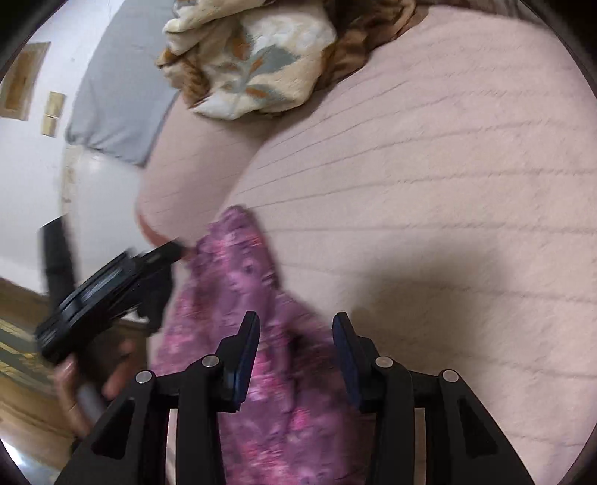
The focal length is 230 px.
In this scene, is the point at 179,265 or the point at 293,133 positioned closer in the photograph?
the point at 293,133

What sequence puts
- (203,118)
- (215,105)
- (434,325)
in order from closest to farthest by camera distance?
1. (434,325)
2. (215,105)
3. (203,118)

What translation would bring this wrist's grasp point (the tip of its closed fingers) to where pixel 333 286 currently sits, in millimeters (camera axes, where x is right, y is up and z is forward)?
(22, 19, 13)

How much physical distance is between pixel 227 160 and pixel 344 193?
12.42 inches

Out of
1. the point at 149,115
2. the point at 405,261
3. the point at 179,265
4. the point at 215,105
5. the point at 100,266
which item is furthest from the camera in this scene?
the point at 100,266

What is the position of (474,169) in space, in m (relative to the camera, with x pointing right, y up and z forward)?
(0.090, 0.044, 0.084)

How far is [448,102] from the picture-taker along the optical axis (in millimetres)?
97

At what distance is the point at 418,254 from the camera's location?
10.3cm

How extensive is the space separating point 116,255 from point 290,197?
0.951 meters

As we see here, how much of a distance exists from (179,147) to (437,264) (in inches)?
17.62

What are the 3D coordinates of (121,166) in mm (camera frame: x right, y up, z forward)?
(-569, 298, 547)

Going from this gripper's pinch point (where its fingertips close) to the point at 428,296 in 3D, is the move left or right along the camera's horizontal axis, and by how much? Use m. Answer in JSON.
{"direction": "right", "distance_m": 0.061}

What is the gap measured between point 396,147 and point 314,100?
159 millimetres

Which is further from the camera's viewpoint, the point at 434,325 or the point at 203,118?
the point at 203,118

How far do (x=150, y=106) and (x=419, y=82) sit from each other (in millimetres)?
551

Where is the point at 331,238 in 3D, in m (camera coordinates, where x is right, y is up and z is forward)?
(0.024, 0.013, 0.155)

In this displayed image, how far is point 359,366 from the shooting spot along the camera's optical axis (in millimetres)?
75

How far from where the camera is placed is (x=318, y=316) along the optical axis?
146mm

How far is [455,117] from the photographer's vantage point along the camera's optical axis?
9.3 cm

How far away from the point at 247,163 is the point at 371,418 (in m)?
0.422

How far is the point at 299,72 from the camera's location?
0.642 ft

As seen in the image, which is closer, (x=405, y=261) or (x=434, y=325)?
(x=434, y=325)

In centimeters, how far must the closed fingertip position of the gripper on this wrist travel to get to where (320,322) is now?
2.0

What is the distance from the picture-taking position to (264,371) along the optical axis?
139 millimetres

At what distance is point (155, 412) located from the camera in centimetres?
5.2

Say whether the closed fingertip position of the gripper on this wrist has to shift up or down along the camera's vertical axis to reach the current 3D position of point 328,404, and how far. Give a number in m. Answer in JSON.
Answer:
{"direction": "down", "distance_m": 0.044}

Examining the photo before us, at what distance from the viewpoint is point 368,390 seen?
0.213ft
